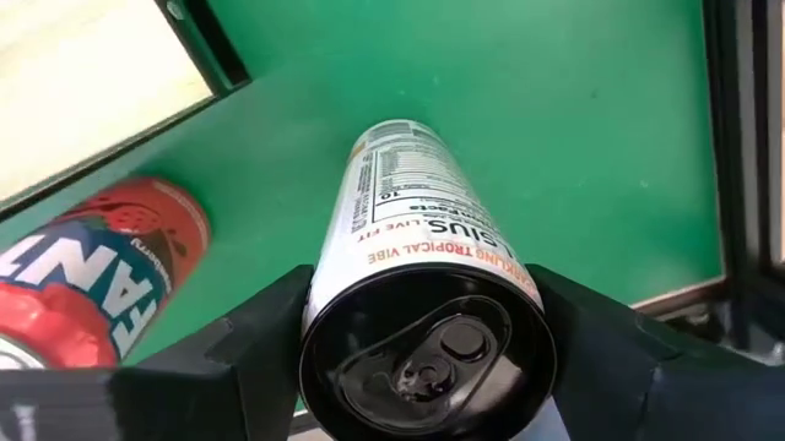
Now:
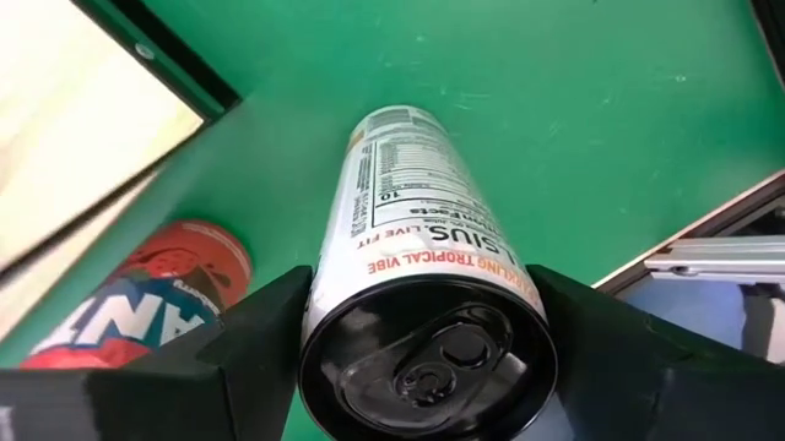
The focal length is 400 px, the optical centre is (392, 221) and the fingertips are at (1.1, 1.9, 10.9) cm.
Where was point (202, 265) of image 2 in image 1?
[164, 229]
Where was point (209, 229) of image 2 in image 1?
[178, 194]
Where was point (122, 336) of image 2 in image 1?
[67, 283]
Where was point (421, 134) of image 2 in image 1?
[421, 143]
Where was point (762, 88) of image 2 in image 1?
[702, 213]
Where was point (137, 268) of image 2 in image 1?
[97, 216]
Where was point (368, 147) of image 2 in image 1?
[369, 155]
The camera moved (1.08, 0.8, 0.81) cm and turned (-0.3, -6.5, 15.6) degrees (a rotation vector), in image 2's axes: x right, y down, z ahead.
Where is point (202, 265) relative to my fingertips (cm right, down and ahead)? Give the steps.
Same point in image 1: (164, 229)
Lens distortion: small
With the camera's turn undone = (164, 229) rotated by (0.3, 6.5, -15.6) degrees = (230, 278)
Shift in x = 230 − 202 = 28 px
Pixels from centre = 230 − 392 = -162 px
Depth = (focal length × move right − pixels from centre × move ahead) ÷ shift = (400 × 1.08 − (-162) × 0.81) ÷ 28 = (432 − (-131.22)) ÷ 28 = 563.22 ÷ 28 = 20.1 cm
Right of the camera = (x − centre x) × depth ÷ focal length = (202 − 392) × 20.1 ÷ 400 = -9.5 cm
Down from the camera = (y − centre y) × depth ÷ focal length = (265 − 221) × 20.1 ÷ 400 = 2.2 cm
Offset = (right, down, depth) − fingertips = (-9.5, 2.2, 20.1) − (1.1, 1.9, 10.9) = (-10.6, 0.3, 9.2) cm
Between the fingers? no
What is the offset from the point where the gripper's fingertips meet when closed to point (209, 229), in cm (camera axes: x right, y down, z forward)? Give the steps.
Same point in image 1: (178, 194)
Lens distortion: small
With the camera's turn undone = (178, 194) rotated by (0.3, 6.5, -15.6) degrees = (233, 243)
Shift in x = 233 − 209 = 24 px
Pixels from centre = 233 − 392 = -159 px
Depth = (focal length × move right − pixels from centre × move ahead) ÷ shift = (400 × 1.08 − (-159) × 0.81) ÷ 24 = (432 − (-128.79)) ÷ 24 = 560.79 ÷ 24 = 23.4 cm
Right of the camera = (x − centre x) × depth ÷ focal length = (209 − 392) × 23.4 ÷ 400 = -10.7 cm
Down from the camera = (y − centre y) × depth ÷ focal length = (229 − 221) × 23.4 ÷ 400 = 0.5 cm
Offset = (right, down, depth) − fingertips = (-10.7, 0.5, 23.4) − (1.1, 1.9, 10.9) = (-11.8, -1.4, 12.5) cm
Between the fingers? no
